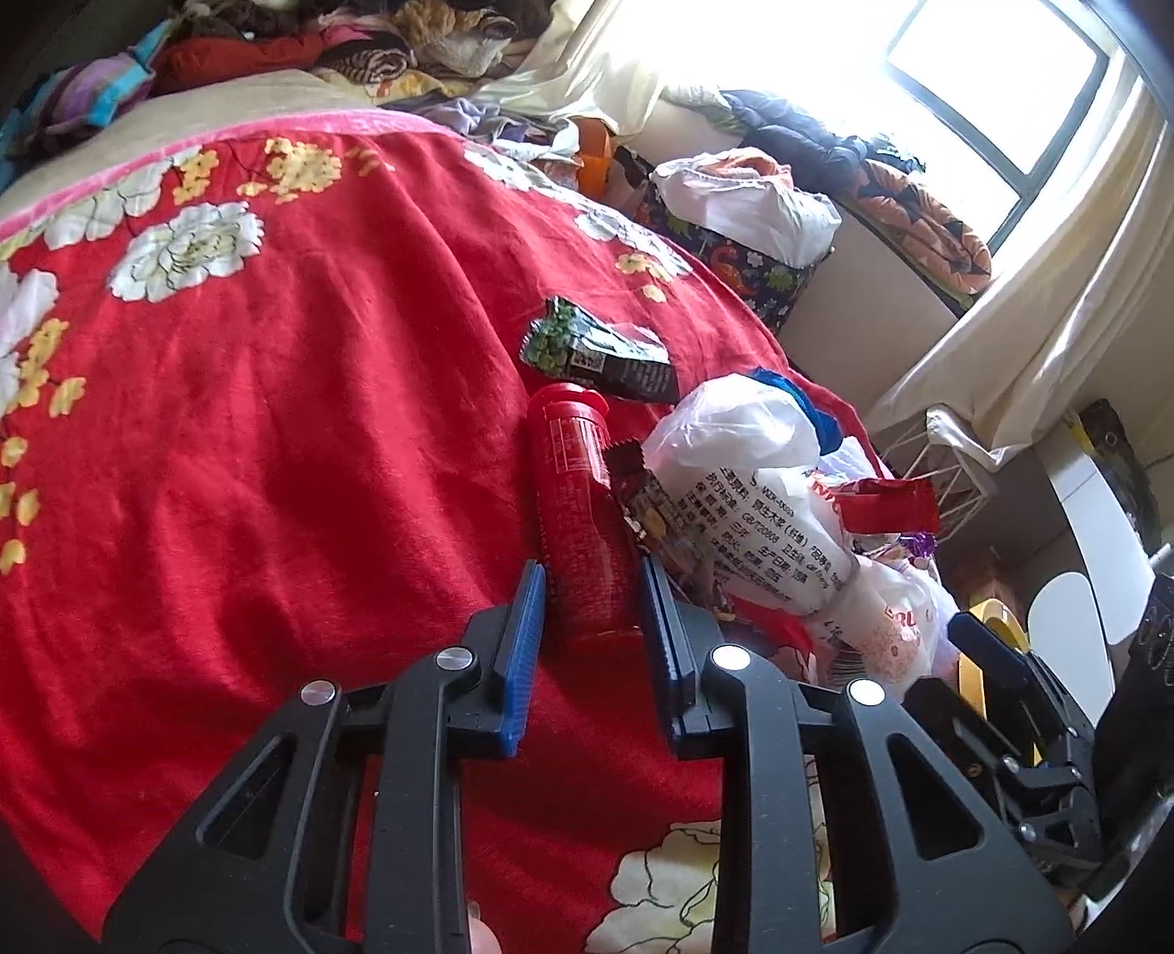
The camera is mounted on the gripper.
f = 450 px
Reading the image from its top edge downward, does the brown snack wrapper come before the dark green snack packet at (598,352)?
No

Sweeping your gaze down the frame from its upper edge, which would you notice first, the brown snack wrapper or the dark green snack packet at (598,352)?
The dark green snack packet

